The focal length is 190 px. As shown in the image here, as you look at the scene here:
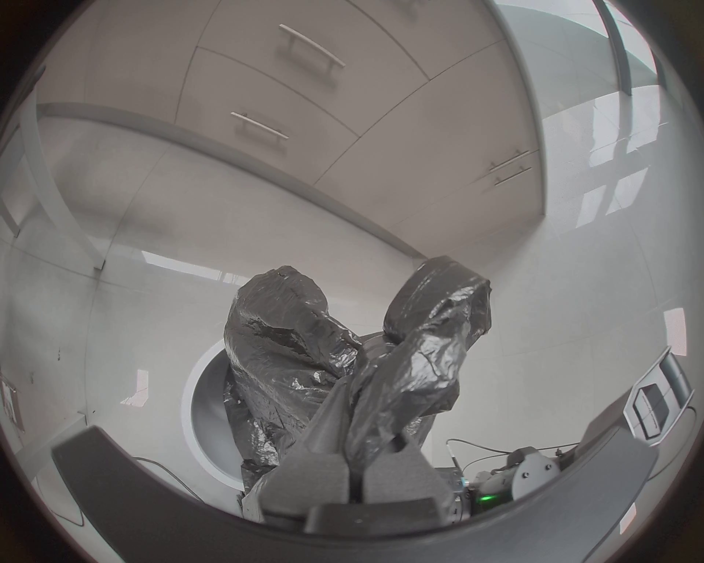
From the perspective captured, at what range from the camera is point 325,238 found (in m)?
0.699

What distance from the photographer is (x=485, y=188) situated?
1.811 ft

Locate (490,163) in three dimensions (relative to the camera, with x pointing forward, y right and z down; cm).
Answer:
(45.4, 43.6, -37.4)

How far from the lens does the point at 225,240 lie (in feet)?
1.452

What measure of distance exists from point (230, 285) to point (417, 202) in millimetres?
659

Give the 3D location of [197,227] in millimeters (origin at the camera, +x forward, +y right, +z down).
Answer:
(397, -394, -143)

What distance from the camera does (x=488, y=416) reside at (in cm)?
63.1

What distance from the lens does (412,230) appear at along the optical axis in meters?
0.810

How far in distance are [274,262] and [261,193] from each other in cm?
24.8

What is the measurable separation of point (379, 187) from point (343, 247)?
273mm

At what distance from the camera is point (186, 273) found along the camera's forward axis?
357 millimetres

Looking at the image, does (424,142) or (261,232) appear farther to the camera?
(261,232)

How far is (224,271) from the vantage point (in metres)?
0.425

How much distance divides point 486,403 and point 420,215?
0.888 metres

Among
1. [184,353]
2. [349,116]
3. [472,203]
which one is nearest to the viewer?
[184,353]

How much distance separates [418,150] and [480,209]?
40.5cm

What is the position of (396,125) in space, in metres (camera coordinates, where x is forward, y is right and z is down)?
(0.383, 0.112, -0.390)

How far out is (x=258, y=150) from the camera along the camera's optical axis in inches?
16.70

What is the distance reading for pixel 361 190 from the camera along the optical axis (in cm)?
59.8

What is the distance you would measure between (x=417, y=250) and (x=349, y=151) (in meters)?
0.664

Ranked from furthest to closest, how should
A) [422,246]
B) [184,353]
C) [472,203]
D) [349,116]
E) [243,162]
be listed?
[422,246] → [472,203] → [243,162] → [349,116] → [184,353]

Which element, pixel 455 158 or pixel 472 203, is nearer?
pixel 455 158

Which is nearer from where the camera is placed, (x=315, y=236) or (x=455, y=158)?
(x=455, y=158)
